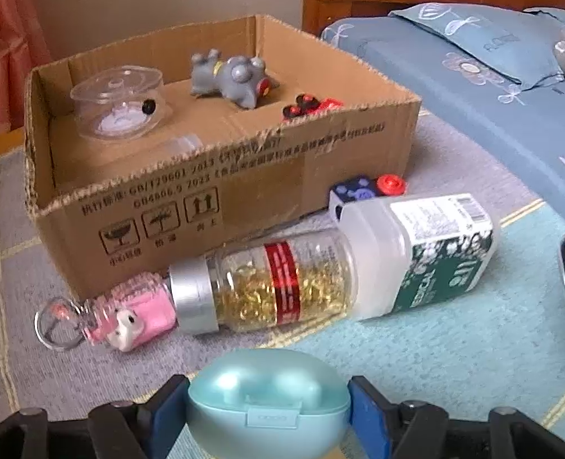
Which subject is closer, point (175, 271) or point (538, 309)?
point (175, 271)

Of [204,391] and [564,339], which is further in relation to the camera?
[564,339]

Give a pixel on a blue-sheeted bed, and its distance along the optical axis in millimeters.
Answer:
(527, 93), 766 millimeters

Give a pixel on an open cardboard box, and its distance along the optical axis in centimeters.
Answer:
[218, 200], 23.0 centimeters

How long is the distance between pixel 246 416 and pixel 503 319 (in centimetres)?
18.8

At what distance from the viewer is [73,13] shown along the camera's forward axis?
835 millimetres

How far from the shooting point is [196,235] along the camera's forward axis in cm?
23.8

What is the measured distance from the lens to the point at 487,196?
0.320 meters

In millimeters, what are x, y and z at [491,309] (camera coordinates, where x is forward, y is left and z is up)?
(238, -132, -47)

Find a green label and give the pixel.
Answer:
(420, 256)

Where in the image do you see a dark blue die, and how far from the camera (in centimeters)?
(353, 187), 27.0 centimeters

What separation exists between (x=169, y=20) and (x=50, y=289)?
3.168ft

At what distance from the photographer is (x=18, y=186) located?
12.14 inches

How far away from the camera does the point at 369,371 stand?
0.680ft

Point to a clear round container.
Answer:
(118, 101)

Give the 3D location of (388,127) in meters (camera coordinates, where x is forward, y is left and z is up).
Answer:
(0.265, -0.069, 0.068)

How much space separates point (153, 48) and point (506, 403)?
420mm

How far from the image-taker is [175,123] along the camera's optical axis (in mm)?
346

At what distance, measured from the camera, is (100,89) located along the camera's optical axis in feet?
1.046

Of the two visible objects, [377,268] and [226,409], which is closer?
[226,409]

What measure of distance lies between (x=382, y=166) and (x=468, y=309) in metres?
0.114

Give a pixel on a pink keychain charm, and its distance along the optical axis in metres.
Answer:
(122, 314), 0.197 metres

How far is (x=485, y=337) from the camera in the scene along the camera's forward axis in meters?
0.223
